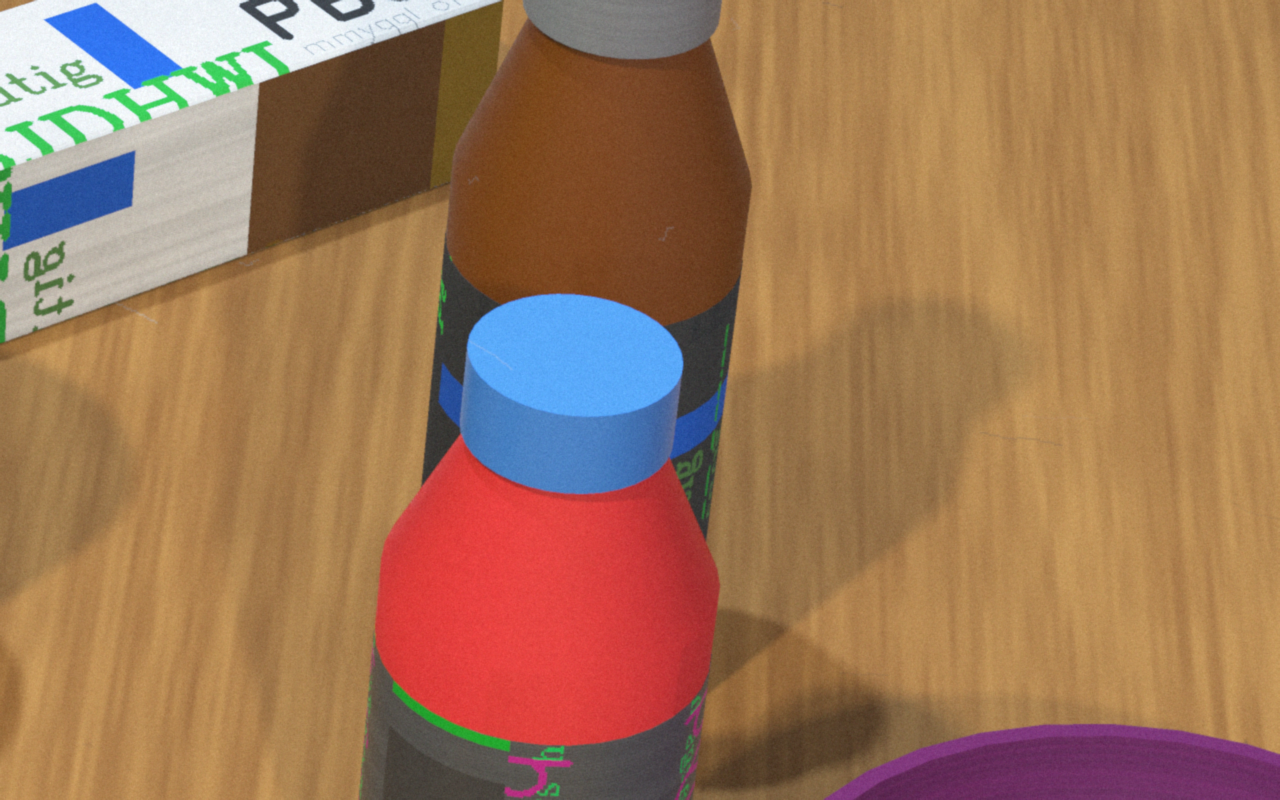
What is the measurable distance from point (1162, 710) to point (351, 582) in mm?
136

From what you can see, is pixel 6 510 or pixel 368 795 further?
pixel 6 510

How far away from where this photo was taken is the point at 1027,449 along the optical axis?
3.284 ft

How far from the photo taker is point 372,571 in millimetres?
952

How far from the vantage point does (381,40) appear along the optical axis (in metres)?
1.02

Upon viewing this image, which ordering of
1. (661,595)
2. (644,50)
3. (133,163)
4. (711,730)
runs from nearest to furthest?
(661,595) → (644,50) → (711,730) → (133,163)

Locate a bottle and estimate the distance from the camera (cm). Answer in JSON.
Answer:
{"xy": [547, 577], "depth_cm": 79.0}

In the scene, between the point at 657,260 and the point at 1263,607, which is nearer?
the point at 657,260

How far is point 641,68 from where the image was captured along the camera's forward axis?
0.85 m

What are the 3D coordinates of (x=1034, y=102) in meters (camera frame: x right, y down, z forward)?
(0.076, -0.057, 1.098)

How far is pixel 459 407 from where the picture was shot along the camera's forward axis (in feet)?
2.91

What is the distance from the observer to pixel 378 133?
1.03 meters

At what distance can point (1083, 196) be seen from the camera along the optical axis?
3.517 feet

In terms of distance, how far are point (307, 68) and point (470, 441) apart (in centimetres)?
23.2

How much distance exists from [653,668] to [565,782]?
0.02 meters

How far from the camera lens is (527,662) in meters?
0.79

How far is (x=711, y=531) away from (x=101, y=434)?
0.11 metres

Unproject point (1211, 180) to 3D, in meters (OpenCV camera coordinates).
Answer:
(0.108, -0.042, 1.081)
